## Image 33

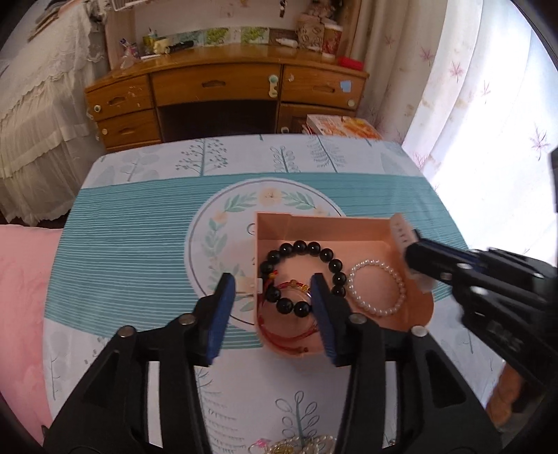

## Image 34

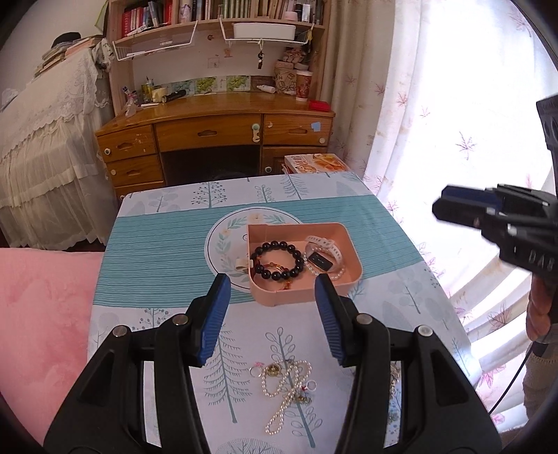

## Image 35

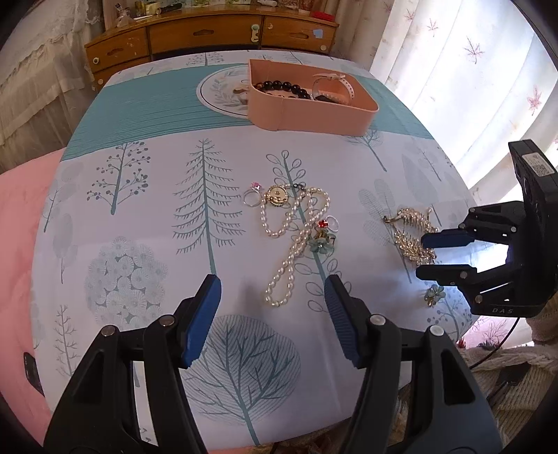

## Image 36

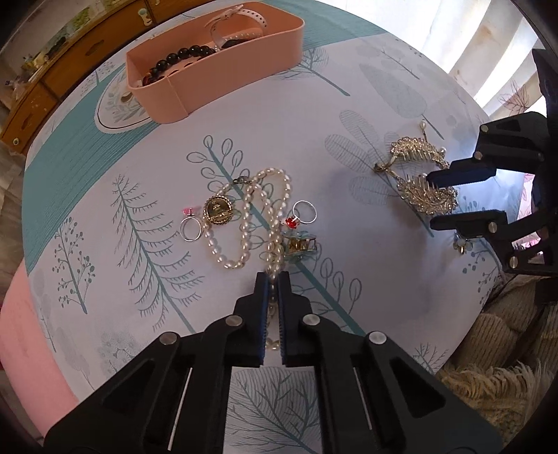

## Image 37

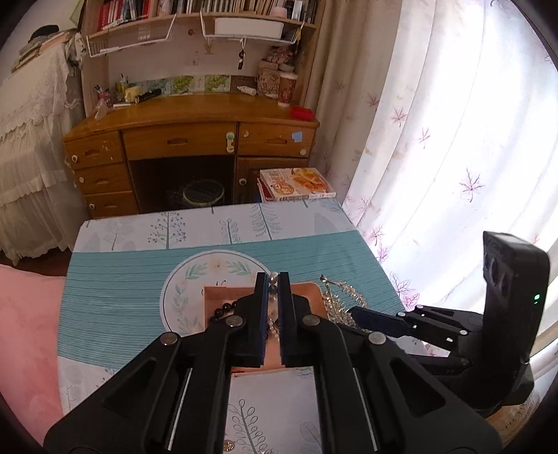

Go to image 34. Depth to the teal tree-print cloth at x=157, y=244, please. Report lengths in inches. 14.7 inches.
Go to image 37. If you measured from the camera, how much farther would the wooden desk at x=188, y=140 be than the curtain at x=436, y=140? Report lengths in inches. 16.1 inches.
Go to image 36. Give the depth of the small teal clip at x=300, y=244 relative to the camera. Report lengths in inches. 4.9 inches.
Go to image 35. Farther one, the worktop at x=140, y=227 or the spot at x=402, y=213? The spot at x=402, y=213.
